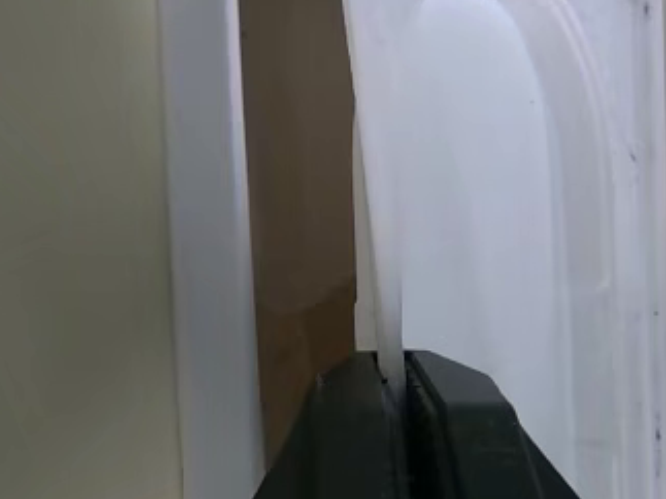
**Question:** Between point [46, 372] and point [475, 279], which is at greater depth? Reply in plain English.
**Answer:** Of point [46, 372] and point [475, 279], the more remote from the camera is point [475, 279].

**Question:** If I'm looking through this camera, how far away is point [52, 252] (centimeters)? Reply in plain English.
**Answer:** As far as I can tell, point [52, 252] is 11.5 cm from the camera.

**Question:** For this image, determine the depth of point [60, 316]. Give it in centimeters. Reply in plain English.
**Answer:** As far as I can tell, point [60, 316] is 11.5 cm from the camera.

